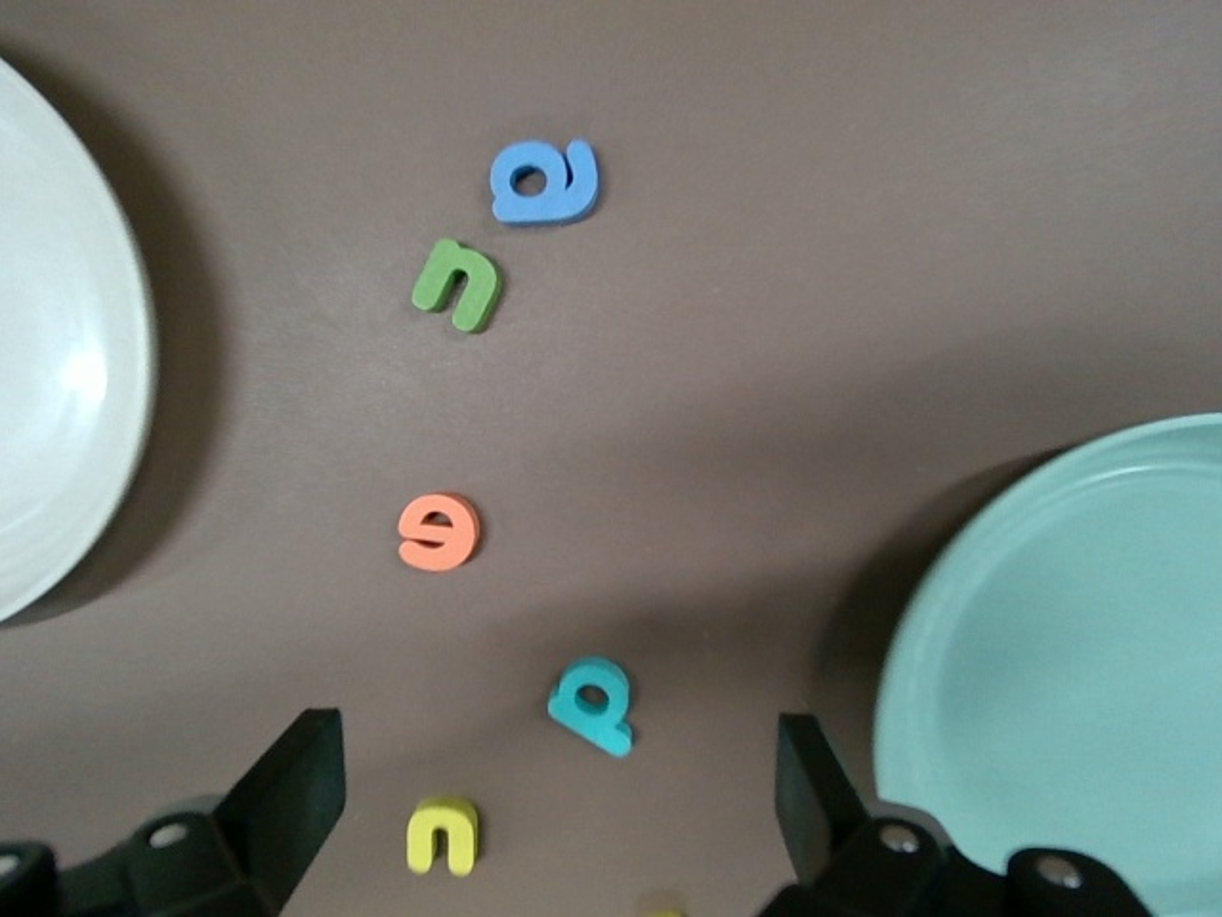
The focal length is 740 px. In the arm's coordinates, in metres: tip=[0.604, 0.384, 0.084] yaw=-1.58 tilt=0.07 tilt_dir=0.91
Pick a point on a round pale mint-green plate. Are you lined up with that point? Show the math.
Round pale mint-green plate: at (1051, 717)
Spot straight below the gripper: (595, 617)
Gap right in the image ≈ 0.152 m
Gap up in the image ≈ -0.034 m
Image right, in the arm's axes = (cos(yaw), sin(yaw)) = (cos(-1.58), sin(-1.58)) = (-0.009, -1.000)
Image up, in the arm's axes = (-sin(yaw), cos(yaw)) = (1.000, -0.009)
Move = gap right × image right + gap up × image up = 0.152 × (-0.009, -1.000) + (-0.034) × (1.000, -0.009) = (-0.035, -0.152) m
Target = tip + move = (0.604, 0.384) + (-0.035, -0.152) = (0.569, 0.232) m
Distance to move = √((-0.035)² + (-0.152)²) = 0.156 m
Lined up (within 0.02 m)? 0.156 ≥ 0.02, so no
